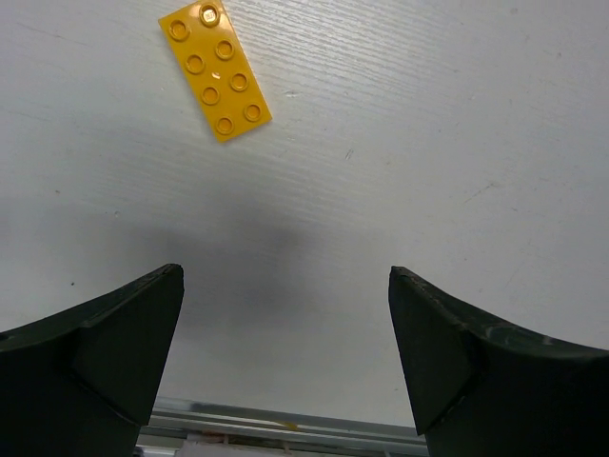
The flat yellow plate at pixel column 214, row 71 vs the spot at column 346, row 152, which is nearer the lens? The flat yellow plate at pixel column 214, row 71
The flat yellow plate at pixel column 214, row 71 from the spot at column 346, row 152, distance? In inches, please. 3.5 inches
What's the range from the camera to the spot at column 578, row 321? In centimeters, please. 29.4 centimeters
